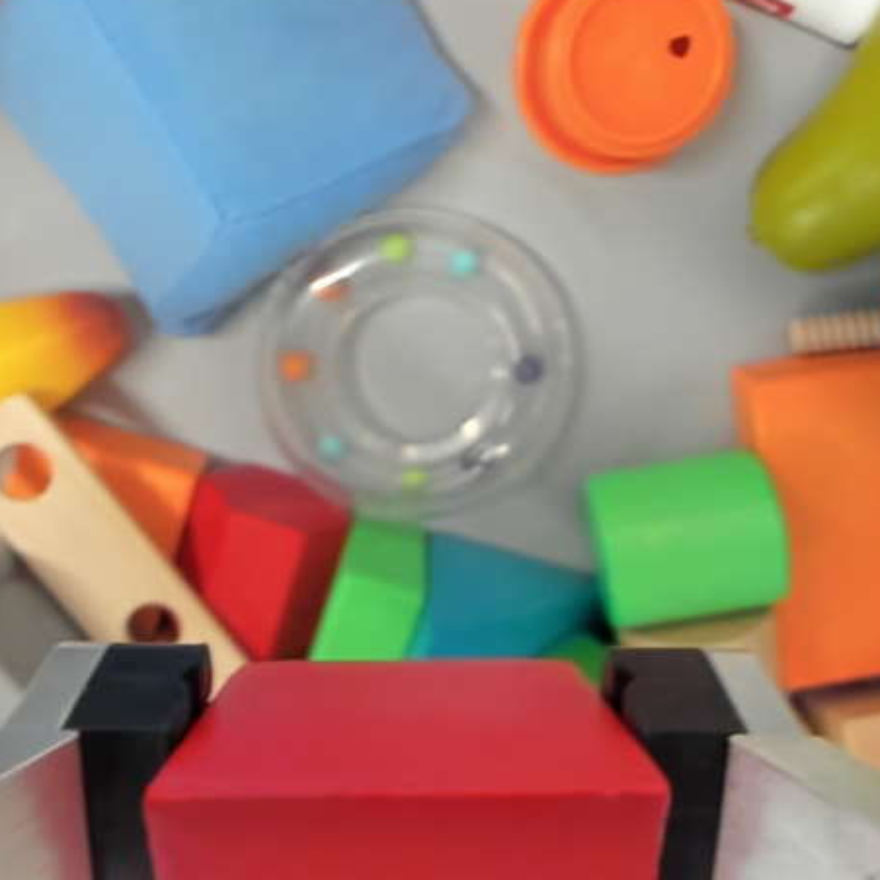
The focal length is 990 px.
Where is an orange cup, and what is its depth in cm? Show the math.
Location: (625, 55)
Endpoints: (519, 51), (730, 79)
Size in pixels = sqrt((730 - 519)^2 + (79 - 51)^2) = 213 px
Physical size ≈ 5.0 cm
Depth = focal length * physical size / size in pixels = 990 * 5.0 / 213 = 23.2 cm
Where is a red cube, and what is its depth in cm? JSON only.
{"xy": [326, 771], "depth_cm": 9.6}
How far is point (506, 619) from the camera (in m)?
0.249
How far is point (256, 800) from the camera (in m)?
0.091
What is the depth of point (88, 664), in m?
0.111
